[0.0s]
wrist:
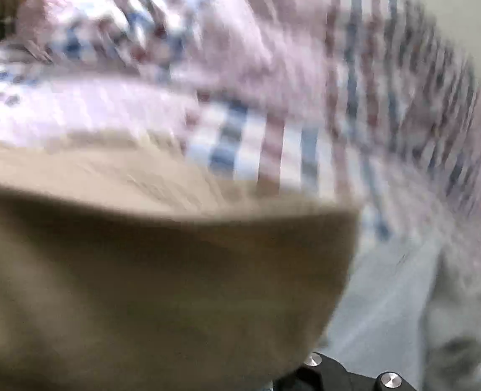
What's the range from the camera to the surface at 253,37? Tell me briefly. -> That's 13.8 in.
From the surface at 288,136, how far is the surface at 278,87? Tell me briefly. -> roughly 3.1 in
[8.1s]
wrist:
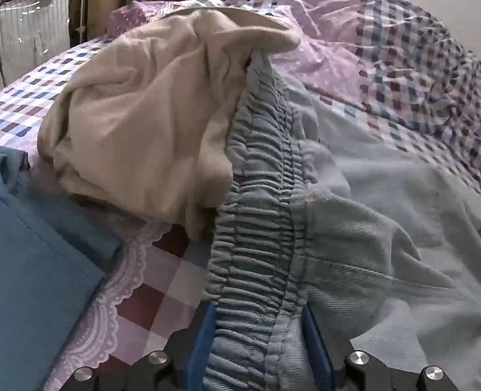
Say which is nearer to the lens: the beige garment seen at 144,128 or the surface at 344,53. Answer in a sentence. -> It looks like the beige garment seen at 144,128 is nearer.
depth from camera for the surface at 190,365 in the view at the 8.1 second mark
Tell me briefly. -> Roughly 2.6 in.
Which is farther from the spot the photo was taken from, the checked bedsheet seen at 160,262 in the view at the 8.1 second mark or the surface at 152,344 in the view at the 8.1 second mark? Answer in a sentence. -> The checked bedsheet seen at 160,262 in the view at the 8.1 second mark sits farther back.
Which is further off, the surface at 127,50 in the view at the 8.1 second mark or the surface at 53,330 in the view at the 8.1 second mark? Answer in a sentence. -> The surface at 127,50 in the view at the 8.1 second mark sits farther back.
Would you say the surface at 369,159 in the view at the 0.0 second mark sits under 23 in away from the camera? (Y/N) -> Y
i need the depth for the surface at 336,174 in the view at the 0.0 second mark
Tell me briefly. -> 12.6 in from the camera.
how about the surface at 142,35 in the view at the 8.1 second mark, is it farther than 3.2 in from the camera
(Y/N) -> Y
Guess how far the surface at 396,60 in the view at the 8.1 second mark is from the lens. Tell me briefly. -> Looks like 20.3 in.
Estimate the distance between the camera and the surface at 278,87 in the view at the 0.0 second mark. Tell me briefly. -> Looks like 13.6 in.
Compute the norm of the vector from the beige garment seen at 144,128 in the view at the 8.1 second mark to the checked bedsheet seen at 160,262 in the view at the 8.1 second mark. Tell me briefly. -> 3.1 in or so.
